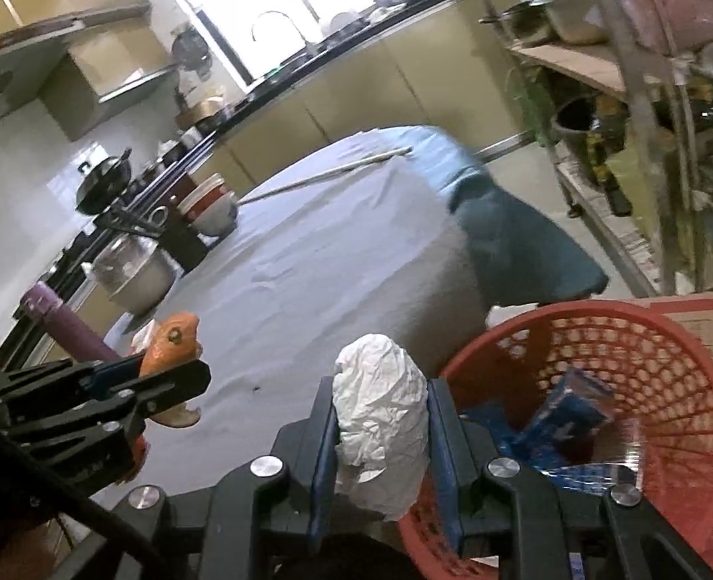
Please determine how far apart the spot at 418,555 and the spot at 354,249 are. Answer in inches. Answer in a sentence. The straight-line distance between the spot at 418,555 and the spot at 354,249 is 12.5 inches.
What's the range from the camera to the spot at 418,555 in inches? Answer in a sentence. Along the camera's viewing axis, the spot at 418,555 is 8.7 inches out.
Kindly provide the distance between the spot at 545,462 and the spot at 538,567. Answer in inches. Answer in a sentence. A string stretched from the spot at 545,462 to the spot at 538,567 would measure 11.4 inches.
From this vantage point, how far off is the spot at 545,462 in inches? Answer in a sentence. The depth at the spot at 545,462 is 11.4 inches.
